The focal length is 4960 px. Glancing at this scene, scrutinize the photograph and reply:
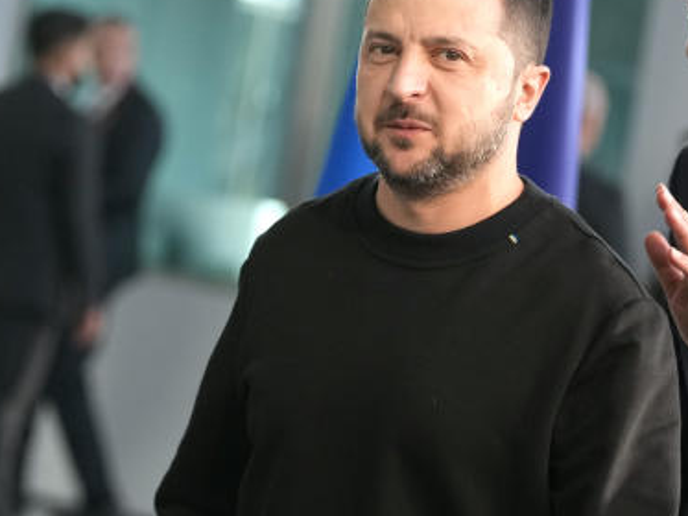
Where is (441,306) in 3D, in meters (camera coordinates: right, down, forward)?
(0.09, 0.04, 4.34)

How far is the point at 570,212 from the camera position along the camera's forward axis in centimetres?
459

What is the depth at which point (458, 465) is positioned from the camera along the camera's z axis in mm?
4304

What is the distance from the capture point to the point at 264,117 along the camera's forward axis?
2062cm

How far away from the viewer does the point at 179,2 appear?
68.0 feet

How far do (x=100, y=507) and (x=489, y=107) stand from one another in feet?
48.4

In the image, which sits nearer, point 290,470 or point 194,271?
point 290,470

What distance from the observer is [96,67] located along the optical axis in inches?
728

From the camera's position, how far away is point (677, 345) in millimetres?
5943

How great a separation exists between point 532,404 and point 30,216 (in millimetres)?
12187

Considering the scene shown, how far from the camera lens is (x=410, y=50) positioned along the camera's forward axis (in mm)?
4281

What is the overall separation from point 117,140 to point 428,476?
1389 cm

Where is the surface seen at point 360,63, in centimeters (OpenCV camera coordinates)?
(1, -17, 441)

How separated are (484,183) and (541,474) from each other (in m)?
0.27

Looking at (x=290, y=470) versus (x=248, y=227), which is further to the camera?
(x=248, y=227)

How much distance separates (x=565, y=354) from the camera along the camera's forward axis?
431 centimetres

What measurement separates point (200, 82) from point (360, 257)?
16329mm

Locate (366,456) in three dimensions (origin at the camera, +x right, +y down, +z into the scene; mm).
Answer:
(19, 173, 4342)

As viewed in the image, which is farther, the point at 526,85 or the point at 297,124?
the point at 297,124

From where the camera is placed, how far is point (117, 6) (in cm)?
2083

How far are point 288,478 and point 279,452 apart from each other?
3cm
